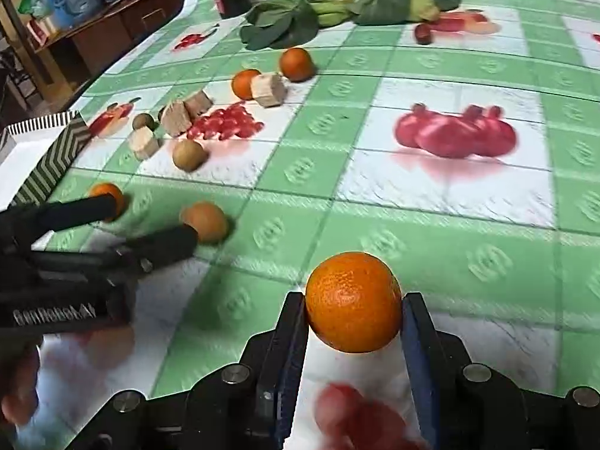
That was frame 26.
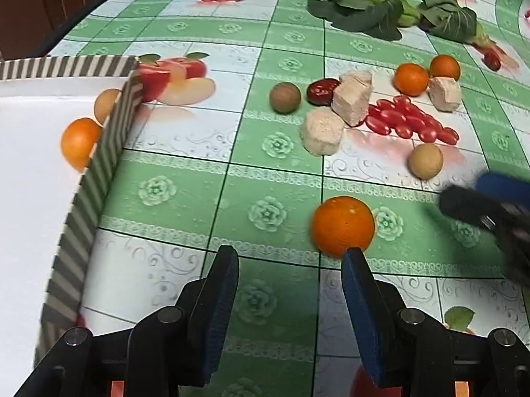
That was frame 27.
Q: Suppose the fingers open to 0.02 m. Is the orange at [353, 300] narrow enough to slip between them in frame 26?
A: No.
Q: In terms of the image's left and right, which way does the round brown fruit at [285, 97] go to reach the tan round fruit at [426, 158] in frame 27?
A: right
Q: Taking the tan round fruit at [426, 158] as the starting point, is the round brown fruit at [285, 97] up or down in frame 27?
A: up
